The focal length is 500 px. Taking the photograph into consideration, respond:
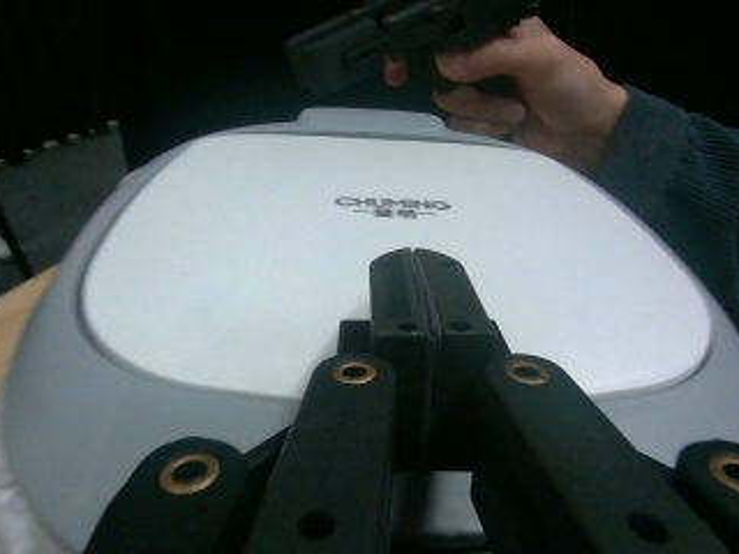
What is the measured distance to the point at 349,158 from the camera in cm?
19.0

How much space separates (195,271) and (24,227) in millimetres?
1969

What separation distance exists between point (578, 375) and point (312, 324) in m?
0.056

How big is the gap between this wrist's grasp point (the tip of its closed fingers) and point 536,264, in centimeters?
5.1

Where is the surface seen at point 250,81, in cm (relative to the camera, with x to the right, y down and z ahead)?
(-27.7, -45.4, 116.1)

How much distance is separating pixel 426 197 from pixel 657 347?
0.087 m

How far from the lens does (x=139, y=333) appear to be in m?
0.099

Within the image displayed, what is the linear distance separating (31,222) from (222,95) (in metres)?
1.012

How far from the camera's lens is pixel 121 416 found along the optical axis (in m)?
0.087

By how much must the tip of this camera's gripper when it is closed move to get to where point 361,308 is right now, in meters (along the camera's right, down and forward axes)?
(-0.010, 0.000, 0.001)

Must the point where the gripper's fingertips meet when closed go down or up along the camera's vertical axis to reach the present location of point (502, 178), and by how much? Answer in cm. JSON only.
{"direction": "up", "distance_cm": 4.4}

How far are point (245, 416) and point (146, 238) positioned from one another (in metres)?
0.071

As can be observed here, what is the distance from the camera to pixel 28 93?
2.073 meters

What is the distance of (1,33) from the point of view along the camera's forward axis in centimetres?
191.0

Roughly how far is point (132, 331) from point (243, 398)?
0.094 feet

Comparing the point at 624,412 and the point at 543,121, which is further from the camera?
the point at 543,121

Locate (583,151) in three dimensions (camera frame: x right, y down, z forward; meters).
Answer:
(0.135, -0.079, 0.317)

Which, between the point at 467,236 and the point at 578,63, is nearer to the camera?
the point at 467,236

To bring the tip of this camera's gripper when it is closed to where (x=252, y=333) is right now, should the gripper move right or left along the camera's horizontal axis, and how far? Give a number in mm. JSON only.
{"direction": "left", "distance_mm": 32}

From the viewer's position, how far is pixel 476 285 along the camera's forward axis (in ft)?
0.428

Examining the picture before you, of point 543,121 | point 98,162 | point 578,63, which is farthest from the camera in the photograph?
point 98,162

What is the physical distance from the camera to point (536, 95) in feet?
0.949

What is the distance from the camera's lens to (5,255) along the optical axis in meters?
1.511

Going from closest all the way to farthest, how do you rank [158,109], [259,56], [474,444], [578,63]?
1. [474,444]
2. [578,63]
3. [259,56]
4. [158,109]

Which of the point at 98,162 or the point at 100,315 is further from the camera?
the point at 98,162

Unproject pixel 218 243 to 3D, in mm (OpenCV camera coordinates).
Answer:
(-42, -9, 137)

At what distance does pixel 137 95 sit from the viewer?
1369 millimetres
